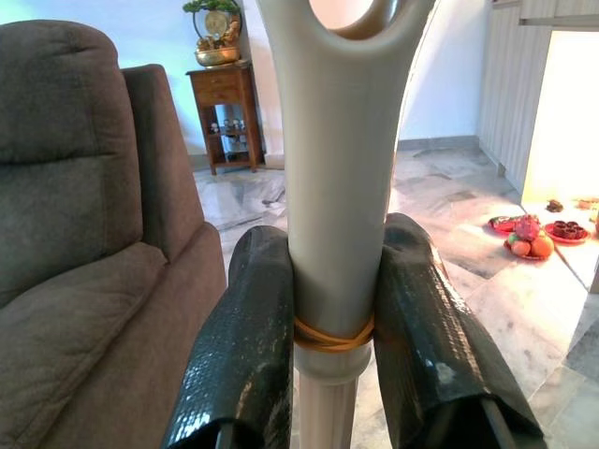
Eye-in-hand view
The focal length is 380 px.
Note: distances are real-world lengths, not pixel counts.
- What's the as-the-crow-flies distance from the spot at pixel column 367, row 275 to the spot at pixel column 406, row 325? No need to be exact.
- about 0.02 meters
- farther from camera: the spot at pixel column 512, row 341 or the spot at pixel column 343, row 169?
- the spot at pixel column 512, row 341
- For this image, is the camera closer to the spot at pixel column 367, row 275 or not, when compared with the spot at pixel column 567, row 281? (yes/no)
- yes
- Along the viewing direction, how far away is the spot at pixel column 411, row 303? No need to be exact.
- about 0.07 meters
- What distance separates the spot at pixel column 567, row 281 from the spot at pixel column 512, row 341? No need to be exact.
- about 0.37 meters
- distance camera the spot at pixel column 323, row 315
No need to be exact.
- about 0.08 meters
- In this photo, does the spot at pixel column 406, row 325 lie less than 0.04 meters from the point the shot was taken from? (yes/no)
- no
